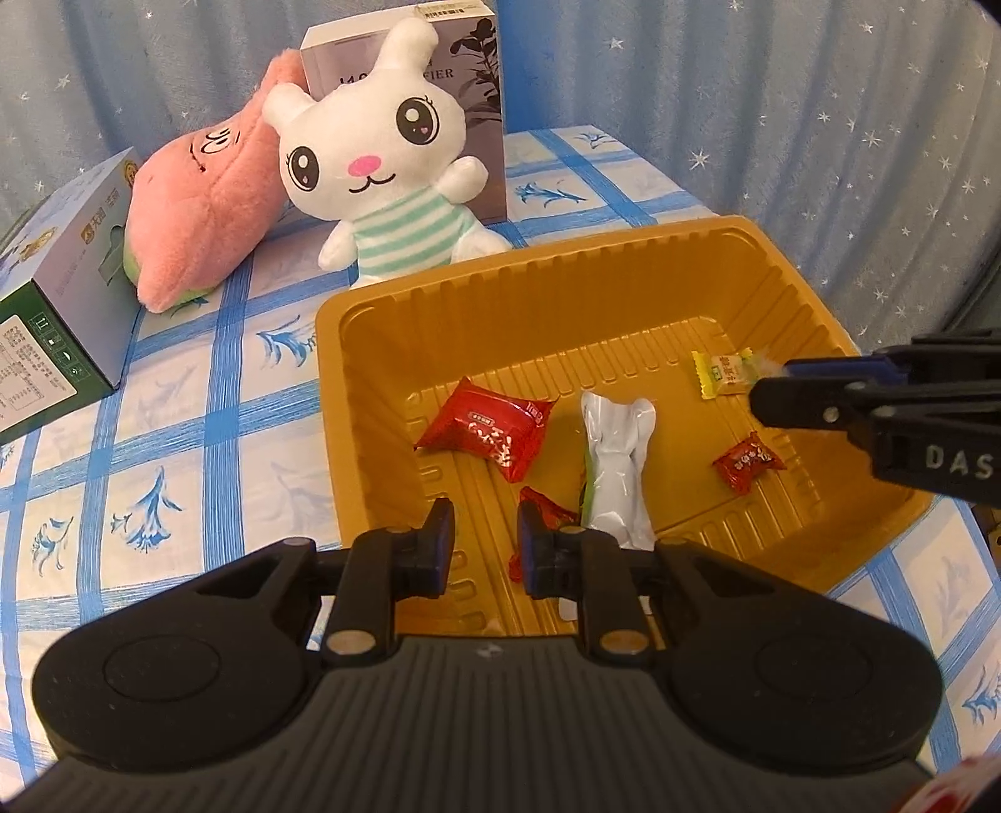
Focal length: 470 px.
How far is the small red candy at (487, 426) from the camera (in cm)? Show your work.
Actual size ≈ 5.4 cm
Edges: (441, 409), (540, 445)
Apparent size = √((540 − 441)² + (445 − 409)²) = 105 px
Depth = focal length × actual size ÷ apparent size = 470 × 5.4 ÷ 105 = 24.2 cm
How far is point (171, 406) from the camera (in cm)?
28.5
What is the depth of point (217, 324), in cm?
33.2
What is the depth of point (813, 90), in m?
0.421
